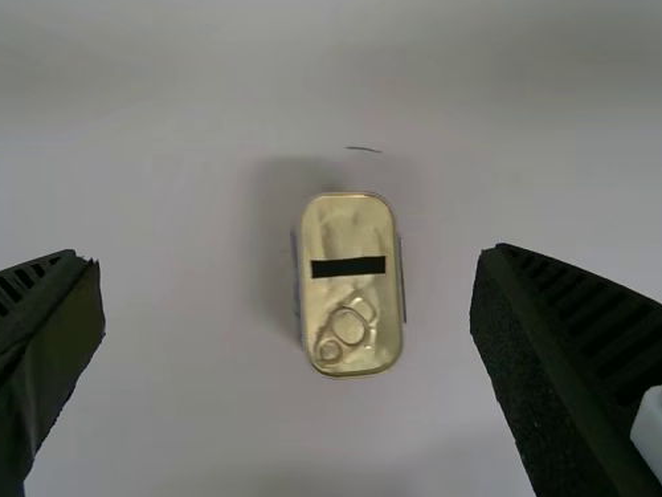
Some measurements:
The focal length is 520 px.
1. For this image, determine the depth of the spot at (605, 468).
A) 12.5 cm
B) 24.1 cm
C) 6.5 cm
C) 6.5 cm
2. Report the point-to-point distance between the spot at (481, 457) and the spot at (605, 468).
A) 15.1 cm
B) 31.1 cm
B) 31.1 cm
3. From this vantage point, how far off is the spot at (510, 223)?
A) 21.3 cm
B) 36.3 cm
B) 36.3 cm
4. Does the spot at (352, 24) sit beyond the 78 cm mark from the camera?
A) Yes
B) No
B) No
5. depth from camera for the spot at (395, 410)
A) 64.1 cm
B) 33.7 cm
B) 33.7 cm
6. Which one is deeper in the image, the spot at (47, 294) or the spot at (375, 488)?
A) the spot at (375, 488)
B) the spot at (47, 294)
A) the spot at (375, 488)
